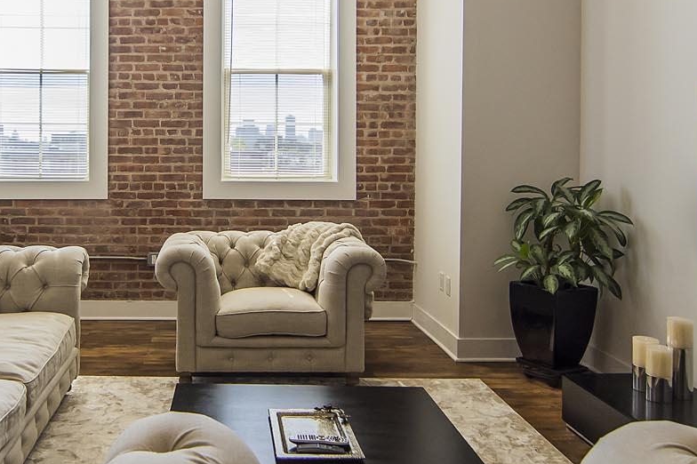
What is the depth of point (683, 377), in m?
3.33
